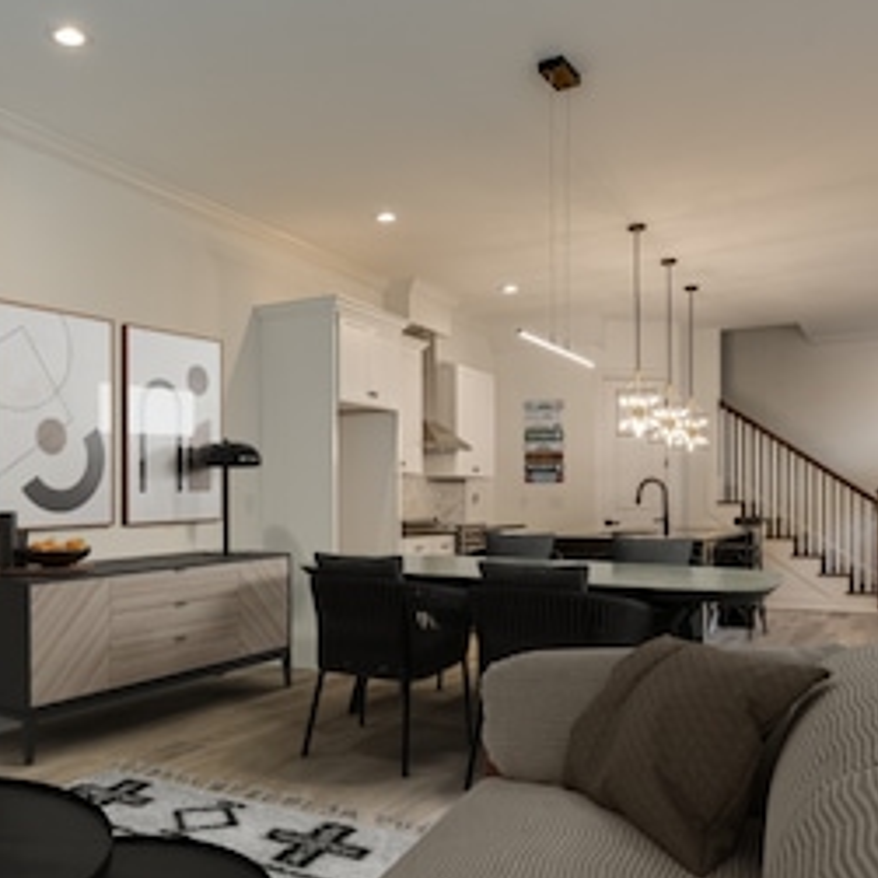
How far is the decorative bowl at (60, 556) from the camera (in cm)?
416.0
